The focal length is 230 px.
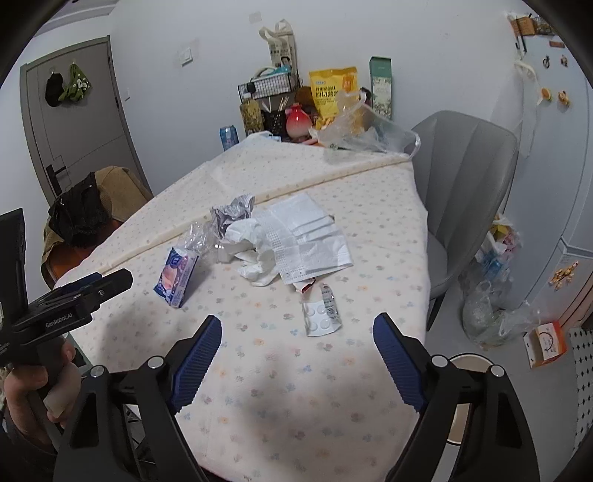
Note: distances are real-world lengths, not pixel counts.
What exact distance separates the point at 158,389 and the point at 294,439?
14.1cm

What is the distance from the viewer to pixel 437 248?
0.688m

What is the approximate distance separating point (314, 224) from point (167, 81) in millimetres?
1562

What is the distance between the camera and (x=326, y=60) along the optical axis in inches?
29.79

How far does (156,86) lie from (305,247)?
167.7cm

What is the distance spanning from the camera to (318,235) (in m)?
0.267

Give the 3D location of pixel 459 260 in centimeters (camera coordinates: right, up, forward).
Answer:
(47.9, -1.9, 54.4)

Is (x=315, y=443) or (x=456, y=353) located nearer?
(x=315, y=443)

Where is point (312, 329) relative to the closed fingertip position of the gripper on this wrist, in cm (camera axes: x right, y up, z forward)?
(1.5, -3.8, 8.9)

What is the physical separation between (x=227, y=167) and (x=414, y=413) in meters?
0.689

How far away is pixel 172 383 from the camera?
6.2 centimetres

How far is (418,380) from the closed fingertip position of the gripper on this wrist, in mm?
79

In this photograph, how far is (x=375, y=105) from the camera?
0.782 metres

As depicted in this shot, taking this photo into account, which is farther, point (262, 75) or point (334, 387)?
point (262, 75)

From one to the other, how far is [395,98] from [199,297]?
107.6 cm

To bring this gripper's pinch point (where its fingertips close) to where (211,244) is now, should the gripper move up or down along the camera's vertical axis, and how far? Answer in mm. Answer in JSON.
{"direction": "up", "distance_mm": 50}

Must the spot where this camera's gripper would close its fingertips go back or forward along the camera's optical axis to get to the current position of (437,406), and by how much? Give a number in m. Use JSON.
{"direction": "back", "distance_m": 0.082}

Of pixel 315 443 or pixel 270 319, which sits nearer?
pixel 315 443

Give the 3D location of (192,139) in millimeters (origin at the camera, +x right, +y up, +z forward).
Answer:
(-686, 759, 1259)

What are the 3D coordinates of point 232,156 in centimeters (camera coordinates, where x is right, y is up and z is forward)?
(-19.3, 29.6, 62.7)

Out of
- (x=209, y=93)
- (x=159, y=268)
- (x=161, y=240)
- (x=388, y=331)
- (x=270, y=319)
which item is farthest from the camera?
(x=209, y=93)

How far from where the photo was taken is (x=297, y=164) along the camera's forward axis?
1.877ft

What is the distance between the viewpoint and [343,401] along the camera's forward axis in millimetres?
160

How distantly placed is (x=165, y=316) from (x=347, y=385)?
9.08 inches

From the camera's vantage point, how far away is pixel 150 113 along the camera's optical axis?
117.1 centimetres

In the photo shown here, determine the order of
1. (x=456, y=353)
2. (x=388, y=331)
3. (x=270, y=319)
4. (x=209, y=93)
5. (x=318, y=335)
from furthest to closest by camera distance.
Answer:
(x=209, y=93) > (x=456, y=353) > (x=270, y=319) > (x=318, y=335) > (x=388, y=331)

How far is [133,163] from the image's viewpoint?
1477mm
